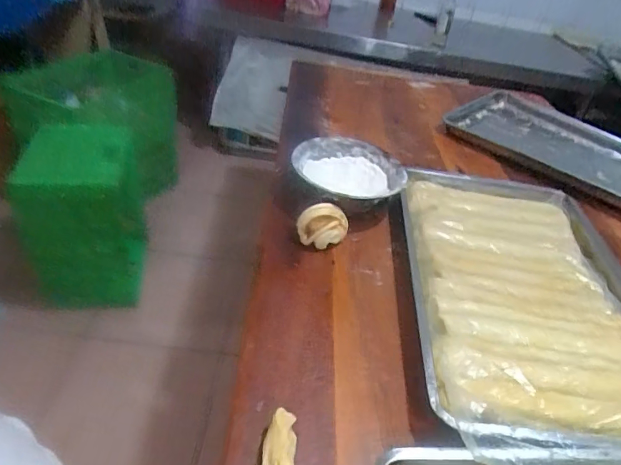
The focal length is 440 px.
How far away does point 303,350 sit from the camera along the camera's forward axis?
608 millimetres

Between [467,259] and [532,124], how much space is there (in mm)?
856

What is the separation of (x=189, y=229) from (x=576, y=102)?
1.965m

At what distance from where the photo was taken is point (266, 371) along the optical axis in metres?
0.579

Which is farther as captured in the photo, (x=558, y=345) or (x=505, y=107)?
(x=505, y=107)

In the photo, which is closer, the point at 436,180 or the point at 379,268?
the point at 379,268

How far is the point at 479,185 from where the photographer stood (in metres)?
0.968

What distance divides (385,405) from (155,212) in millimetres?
1533

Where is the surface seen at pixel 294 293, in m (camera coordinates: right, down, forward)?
(-0.025, 0.096, 0.689)

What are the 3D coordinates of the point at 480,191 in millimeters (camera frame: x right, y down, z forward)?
(376, -92, 953)

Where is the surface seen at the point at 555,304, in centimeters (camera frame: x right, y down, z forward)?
(40.1, 11.9, 70.6)

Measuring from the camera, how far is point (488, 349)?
1.978 ft

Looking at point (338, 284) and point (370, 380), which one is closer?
point (370, 380)

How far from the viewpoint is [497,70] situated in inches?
78.27

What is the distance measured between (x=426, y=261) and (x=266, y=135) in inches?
62.93

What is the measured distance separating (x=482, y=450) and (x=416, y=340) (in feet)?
0.584

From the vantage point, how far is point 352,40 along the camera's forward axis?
5.983 feet

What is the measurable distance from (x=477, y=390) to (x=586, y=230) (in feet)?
1.739

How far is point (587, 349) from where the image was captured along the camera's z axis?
24.64 inches

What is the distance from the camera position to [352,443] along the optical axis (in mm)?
509

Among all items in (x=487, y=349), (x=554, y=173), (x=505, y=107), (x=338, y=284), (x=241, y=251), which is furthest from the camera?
(x=241, y=251)

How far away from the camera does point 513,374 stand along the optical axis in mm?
573

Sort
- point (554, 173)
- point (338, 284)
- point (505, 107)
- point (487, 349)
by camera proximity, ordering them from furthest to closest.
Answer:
1. point (505, 107)
2. point (554, 173)
3. point (338, 284)
4. point (487, 349)
